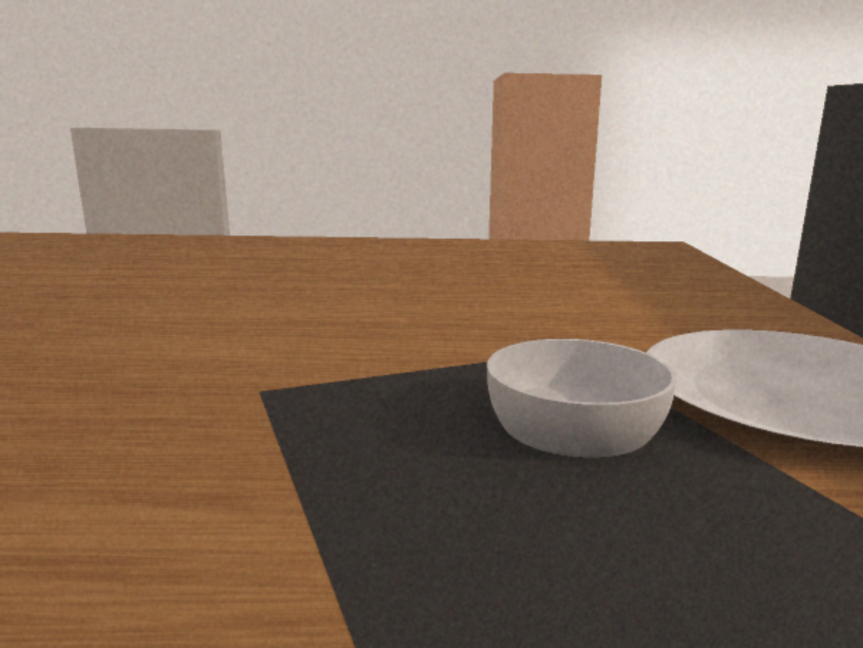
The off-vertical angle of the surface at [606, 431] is 12°.
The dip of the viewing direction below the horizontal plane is 17°.
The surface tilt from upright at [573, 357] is 7°.
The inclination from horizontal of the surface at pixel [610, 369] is 77°.
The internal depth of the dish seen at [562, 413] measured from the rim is 33 mm.
